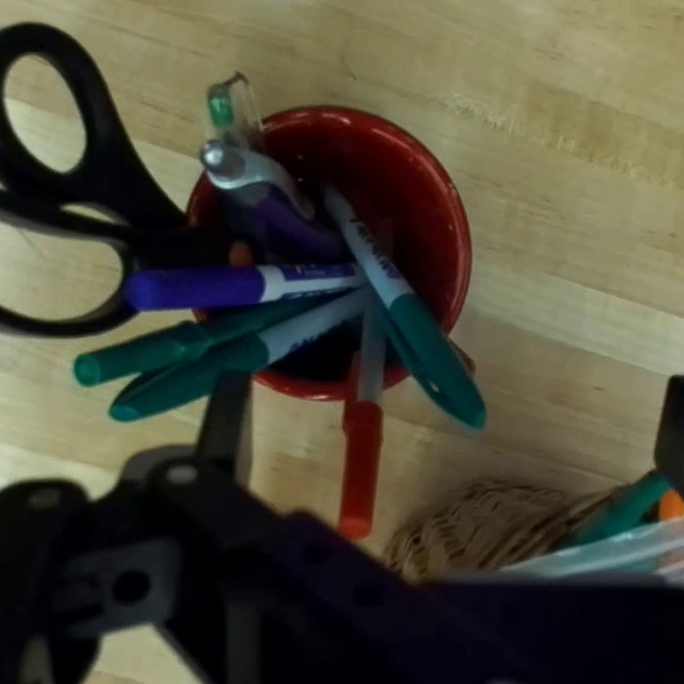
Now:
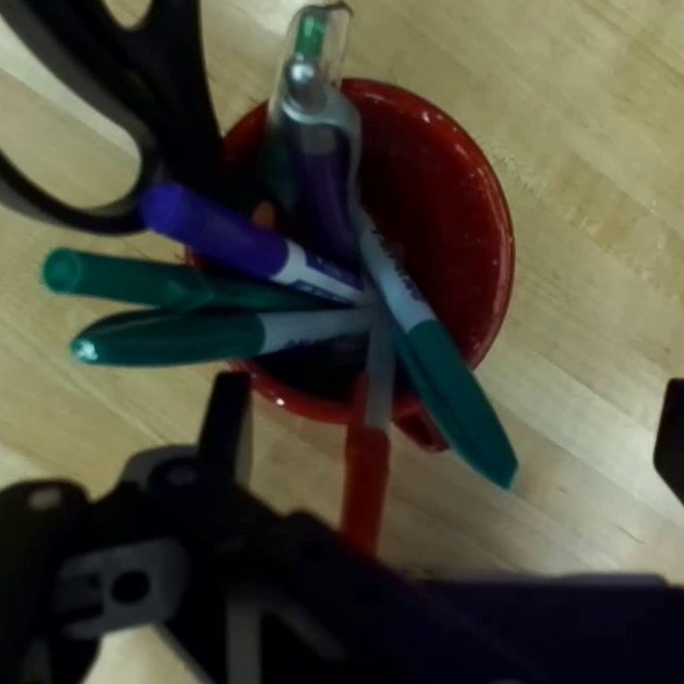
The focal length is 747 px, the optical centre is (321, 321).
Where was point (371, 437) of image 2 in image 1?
[364, 411]
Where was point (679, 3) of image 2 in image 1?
out of view
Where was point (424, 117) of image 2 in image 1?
[357, 123]
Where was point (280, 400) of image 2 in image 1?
[296, 394]
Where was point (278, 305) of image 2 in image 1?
[274, 320]
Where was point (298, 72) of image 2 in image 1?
[210, 157]
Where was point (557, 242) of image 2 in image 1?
[538, 167]
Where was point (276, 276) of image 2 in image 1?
[263, 299]
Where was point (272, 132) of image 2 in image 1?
[219, 191]
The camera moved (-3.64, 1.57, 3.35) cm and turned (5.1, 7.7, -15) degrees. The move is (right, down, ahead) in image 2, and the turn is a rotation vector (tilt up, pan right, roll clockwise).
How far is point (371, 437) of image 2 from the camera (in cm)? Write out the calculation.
In image 1: (364, 411)
Lens distortion: small
Corrected for the turn = (364, 411) rotated by (-5.1, -7.7, 15) degrees = (230, 474)
Shift in x = 230 - 371 = -141 px
Pixels from centre = 230 - 321 = -91 px
Depth = (focal length × move right - pixels from centre × move ahead) / shift = (747 × (-3.64) - (-91) × 3.35) / (-141) = (-2719.08 - (-304.85)) / (-141) = -2414.23 / (-141) = 17.1 cm
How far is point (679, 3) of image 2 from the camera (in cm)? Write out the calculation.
In image 1: out of view, so can't triangulate
Depth by eye ≈ 32.2 cm
